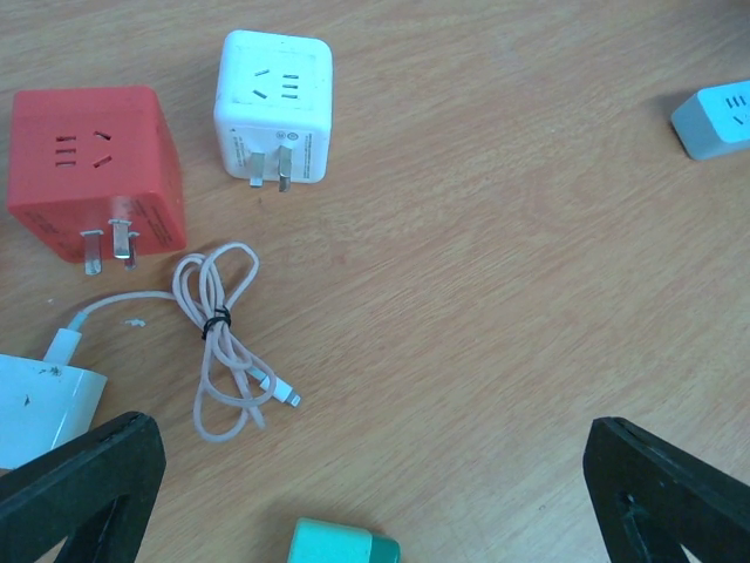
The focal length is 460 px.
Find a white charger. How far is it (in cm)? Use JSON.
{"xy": [41, 405], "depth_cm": 18.3}
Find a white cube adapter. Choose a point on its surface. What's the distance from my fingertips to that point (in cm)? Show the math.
Where the fingertips would meet: at (374, 440), depth: about 9.5 cm
White cube adapter: at (273, 106), depth: about 22.0 cm
Forward = object depth - fingertip depth = 22.0 - 9.5 = 12.5 cm
Right of the fingertips: about -4.8 cm
Down from the fingertips: about -11.6 cm
Total distance = sqrt(forward^2 + right^2 + down^2) = sqrt(12.5^2 + (-4.8)^2 + (-11.6)^2) = 17.7 cm
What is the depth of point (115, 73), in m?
0.280
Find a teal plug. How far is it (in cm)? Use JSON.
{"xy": [342, 543], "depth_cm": 18.5}
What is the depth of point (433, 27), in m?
0.339
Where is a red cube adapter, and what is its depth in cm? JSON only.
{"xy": [94, 164], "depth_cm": 19.2}
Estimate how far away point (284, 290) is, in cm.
24.7
